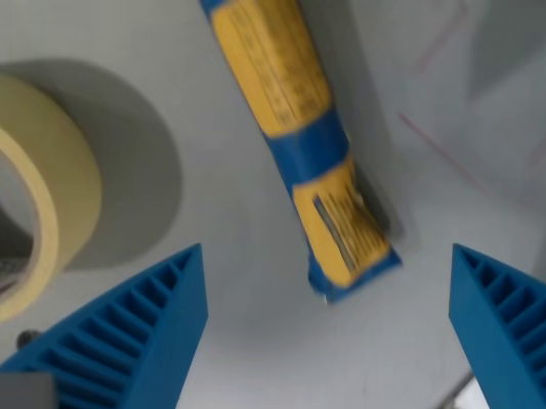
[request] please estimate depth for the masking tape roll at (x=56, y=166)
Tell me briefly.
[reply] 23.9 centimetres.
